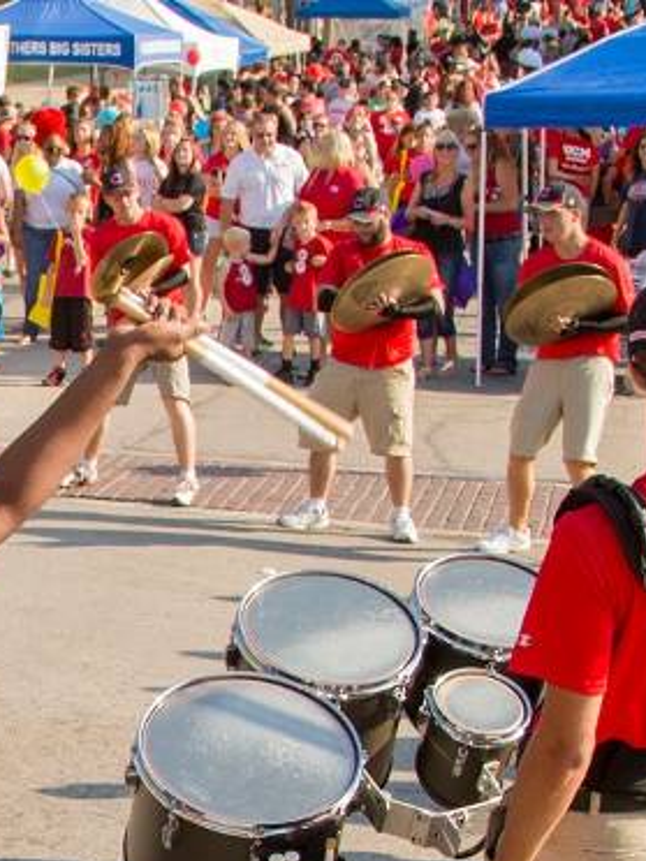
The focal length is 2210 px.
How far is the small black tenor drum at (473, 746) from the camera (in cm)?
547.3
